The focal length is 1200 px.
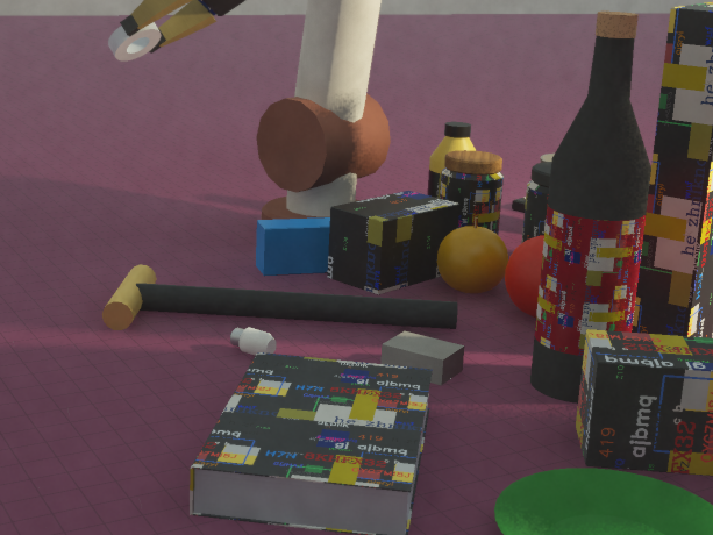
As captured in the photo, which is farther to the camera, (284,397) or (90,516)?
(284,397)

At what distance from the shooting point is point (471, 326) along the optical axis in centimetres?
110.9

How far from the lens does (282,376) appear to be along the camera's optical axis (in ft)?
2.90

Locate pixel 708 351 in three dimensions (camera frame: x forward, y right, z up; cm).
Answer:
(85.2, 24.9, -6.0)

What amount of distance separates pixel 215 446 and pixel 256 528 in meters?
0.06

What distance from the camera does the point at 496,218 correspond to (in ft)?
4.30

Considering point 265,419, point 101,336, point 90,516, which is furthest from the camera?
point 101,336

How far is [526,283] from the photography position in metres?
1.10

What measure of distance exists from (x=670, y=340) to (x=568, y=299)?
92 mm

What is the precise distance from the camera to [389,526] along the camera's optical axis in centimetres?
73.6

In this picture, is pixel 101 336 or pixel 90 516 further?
pixel 101 336

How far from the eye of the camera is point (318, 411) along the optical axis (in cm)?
82.9

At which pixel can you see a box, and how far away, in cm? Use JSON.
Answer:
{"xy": [389, 240], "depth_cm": 117.1}

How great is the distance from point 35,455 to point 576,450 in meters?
0.38

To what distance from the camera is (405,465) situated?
2.484 feet

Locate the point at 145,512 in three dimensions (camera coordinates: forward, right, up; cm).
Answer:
(75.0, -13.1, -15.3)

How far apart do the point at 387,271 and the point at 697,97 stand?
348 millimetres

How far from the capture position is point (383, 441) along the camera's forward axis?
2.589 feet

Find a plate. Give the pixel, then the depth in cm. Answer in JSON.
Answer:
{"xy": [618, 528], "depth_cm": 75.5}

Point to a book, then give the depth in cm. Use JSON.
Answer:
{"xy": [316, 447], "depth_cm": 77.5}
